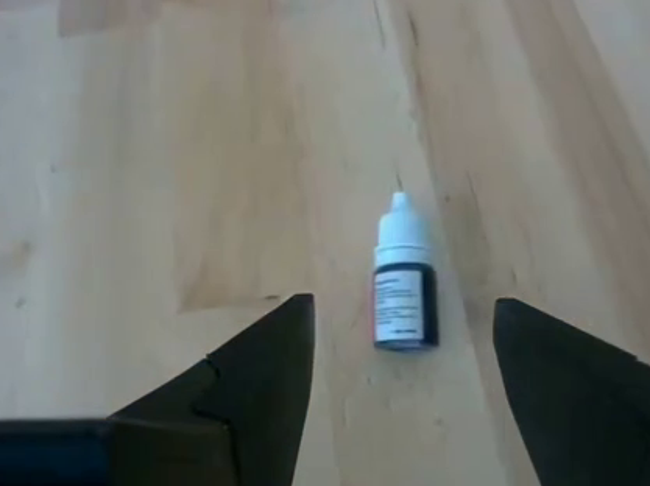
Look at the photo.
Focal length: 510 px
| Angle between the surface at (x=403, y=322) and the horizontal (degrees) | 12 |
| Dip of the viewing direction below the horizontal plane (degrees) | 71 |
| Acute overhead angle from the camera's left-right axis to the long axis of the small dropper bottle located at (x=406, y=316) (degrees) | 88 |
